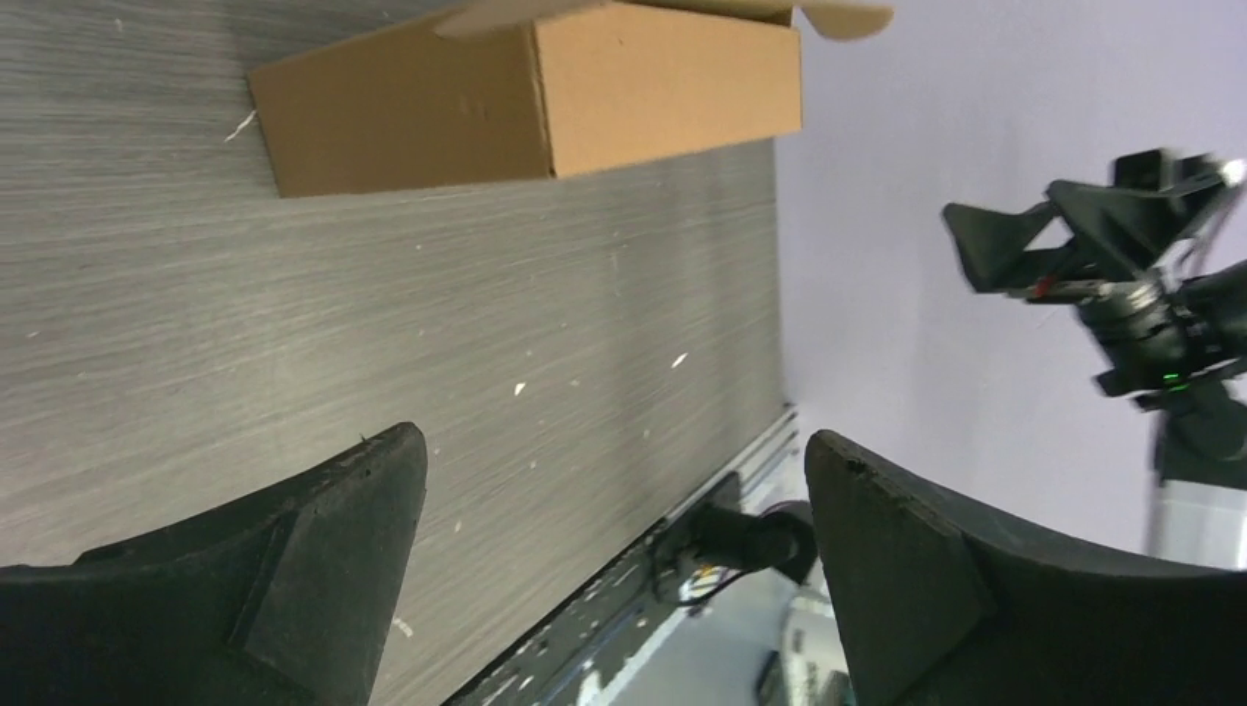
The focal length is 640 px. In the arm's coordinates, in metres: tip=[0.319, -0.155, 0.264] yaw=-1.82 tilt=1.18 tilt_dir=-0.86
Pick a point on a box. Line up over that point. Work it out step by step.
Box: pixel (505, 88)
Spot straight below the gripper: (190, 389)
Gap right in the image ~ 0.036 m
Gap up in the image ~ 0.109 m
Image right, in the arm's axes = (cos(yaw), sin(yaw)) = (cos(-1.82), sin(-1.82)) = (-0.247, -0.969)
Image up, in the arm's axes = (-sin(yaw), cos(yaw)) = (0.969, -0.247)
Move = gap right * image right + gap up * image up = 0.036 * (-0.247, -0.969) + 0.109 * (0.969, -0.247) = (0.097, -0.062) m
Goal = tip + move = (0.319, -0.155) + (0.097, -0.062) = (0.416, -0.217) m
Distance to move = sqrt(0.097**2 + (-0.062)**2) = 0.115 m
Lined up before moving (within 0.02 m)? 0.115 >= 0.02, so no
